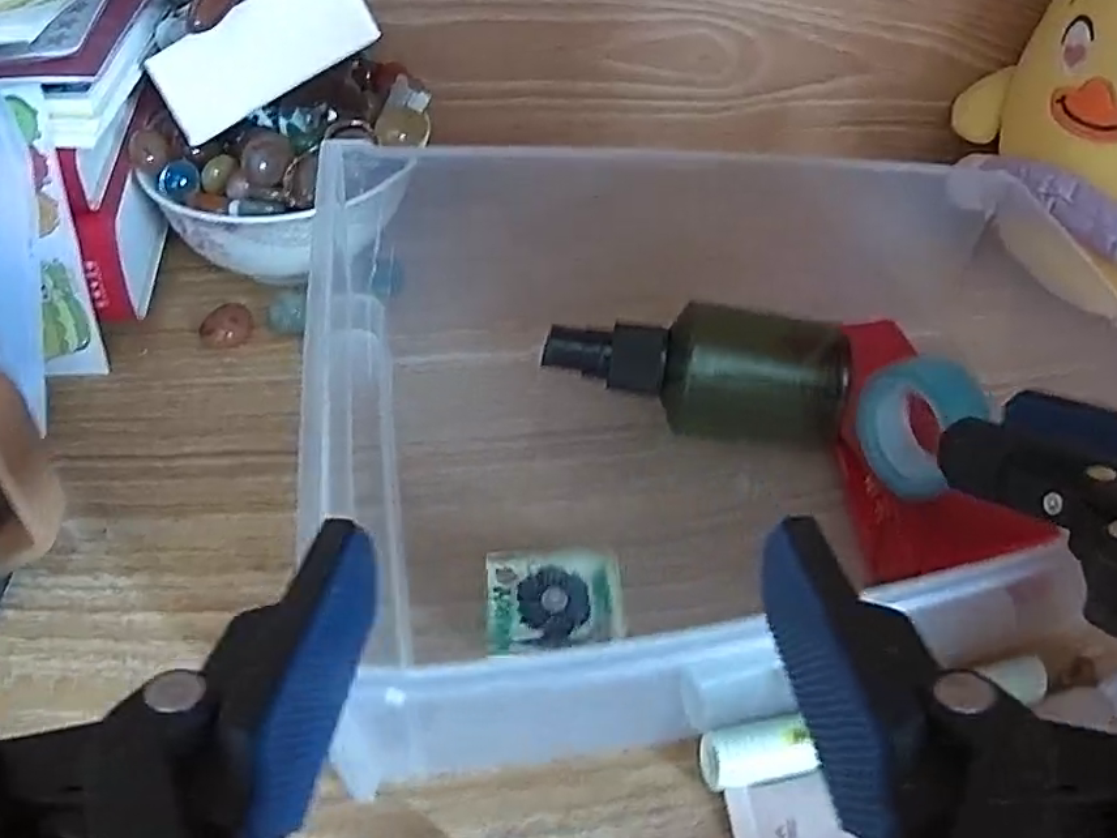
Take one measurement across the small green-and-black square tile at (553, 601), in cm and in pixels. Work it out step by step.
Real size ≈ 3.6 cm
Edge pixels: (485, 603), (622, 599)
Size in pixels = √((622 − 485)² + (603 − 599)²) = 137 px
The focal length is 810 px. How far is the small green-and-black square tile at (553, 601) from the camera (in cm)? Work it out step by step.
Depth = focal length × real size ÷ size in pixels = 810 × 3.6 ÷ 137 = 21.3 cm
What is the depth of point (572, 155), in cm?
24.1
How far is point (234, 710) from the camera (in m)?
0.072
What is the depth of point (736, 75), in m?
0.363
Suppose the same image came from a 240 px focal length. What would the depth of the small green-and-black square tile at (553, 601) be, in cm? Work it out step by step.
Depth = focal length × real size ÷ size in pixels = 240 × 3.6 ÷ 137 = 6.3 cm
